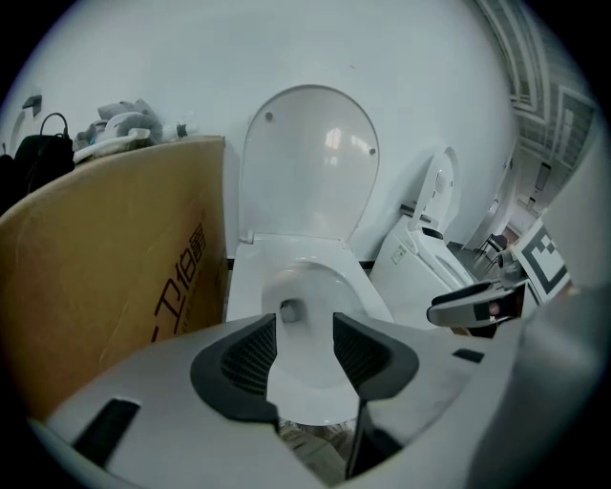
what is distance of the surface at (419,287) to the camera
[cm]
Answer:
58.9cm.
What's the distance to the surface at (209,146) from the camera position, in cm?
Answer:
28.2cm.
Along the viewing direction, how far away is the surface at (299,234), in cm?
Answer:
42.5cm.
